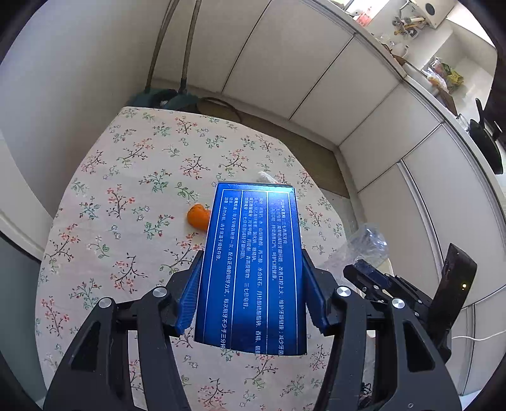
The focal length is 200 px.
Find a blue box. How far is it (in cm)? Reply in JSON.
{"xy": [252, 301], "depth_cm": 9.0}
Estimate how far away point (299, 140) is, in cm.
109.7
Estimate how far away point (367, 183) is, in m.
0.90
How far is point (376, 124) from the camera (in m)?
0.87
